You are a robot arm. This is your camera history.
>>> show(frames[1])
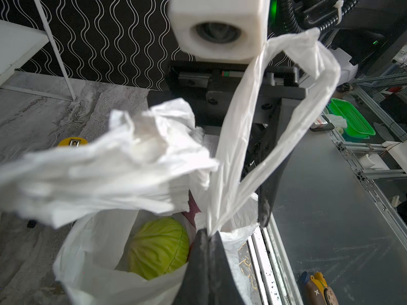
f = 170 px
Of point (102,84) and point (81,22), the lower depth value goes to point (81,22).
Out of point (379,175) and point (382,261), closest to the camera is point (382,261).
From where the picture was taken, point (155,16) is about 0.445 m away.
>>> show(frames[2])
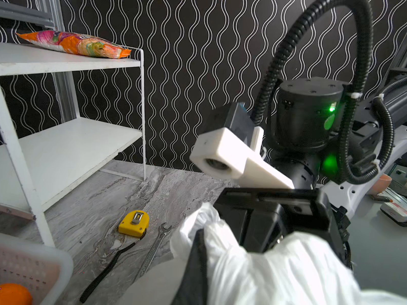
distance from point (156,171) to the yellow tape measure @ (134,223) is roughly 0.226 m
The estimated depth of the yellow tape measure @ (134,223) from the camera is 0.407 m.
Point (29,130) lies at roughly 0.516 m from the camera.
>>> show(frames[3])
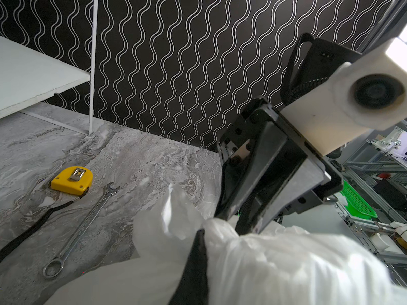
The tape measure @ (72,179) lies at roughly 0.352 m from the camera.
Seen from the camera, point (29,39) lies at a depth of 0.468 m.
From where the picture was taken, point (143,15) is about 0.439 m away.
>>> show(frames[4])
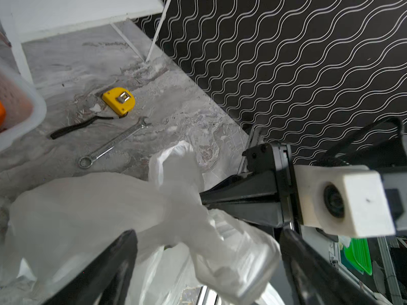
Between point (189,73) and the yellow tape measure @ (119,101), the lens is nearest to the yellow tape measure @ (119,101).
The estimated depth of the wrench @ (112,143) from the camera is 0.377 m.
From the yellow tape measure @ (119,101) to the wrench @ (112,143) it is 0.094 m.
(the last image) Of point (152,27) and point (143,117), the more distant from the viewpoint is point (152,27).
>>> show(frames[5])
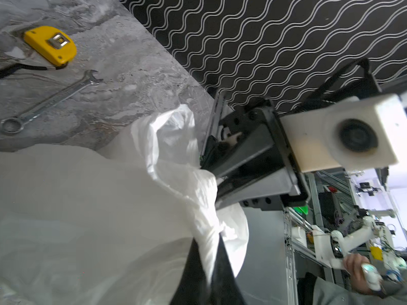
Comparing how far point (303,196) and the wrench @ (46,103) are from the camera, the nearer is point (303,196).
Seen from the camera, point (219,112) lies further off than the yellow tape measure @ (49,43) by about 0.341 m.
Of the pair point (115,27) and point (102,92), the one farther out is point (115,27).
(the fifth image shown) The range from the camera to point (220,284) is 0.065 m.
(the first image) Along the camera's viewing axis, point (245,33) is 0.072 m out.
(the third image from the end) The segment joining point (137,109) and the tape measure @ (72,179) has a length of 0.313 m.
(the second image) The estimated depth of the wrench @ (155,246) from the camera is 0.392 m.
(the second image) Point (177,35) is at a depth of 0.487 m.
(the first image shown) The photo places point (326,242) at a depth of 0.440 m.
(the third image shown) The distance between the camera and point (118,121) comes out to 0.626 m.
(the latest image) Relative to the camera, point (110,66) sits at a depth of 0.380 m.
